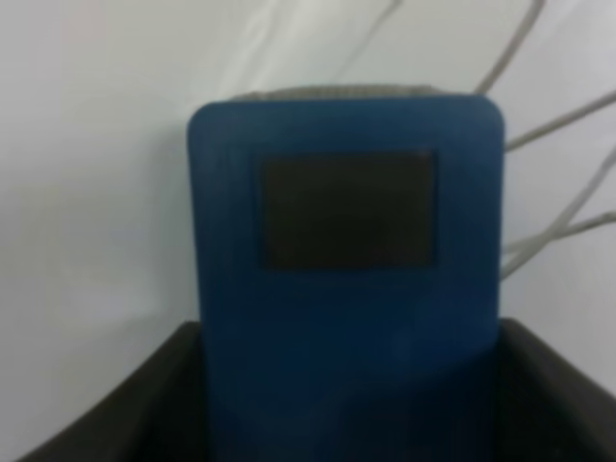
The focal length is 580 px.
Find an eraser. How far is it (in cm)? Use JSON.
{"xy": [346, 242], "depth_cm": 9.2}
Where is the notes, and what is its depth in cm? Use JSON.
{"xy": [563, 184], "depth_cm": 11.6}
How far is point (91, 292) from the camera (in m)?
0.117
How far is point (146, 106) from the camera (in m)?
0.113
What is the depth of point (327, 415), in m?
0.097
